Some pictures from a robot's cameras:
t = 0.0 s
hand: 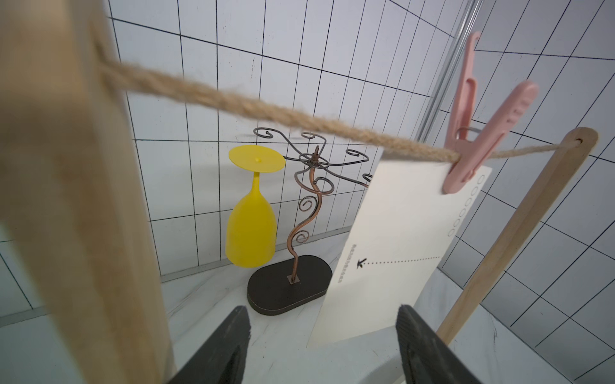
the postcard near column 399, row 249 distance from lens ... 15.3 centimeters
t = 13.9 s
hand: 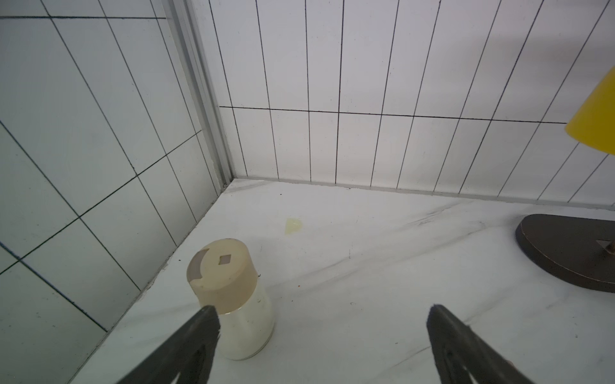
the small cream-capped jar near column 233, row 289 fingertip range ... 9.9 centimeters
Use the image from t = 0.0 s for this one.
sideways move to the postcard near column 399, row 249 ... right by 5.8 centimeters
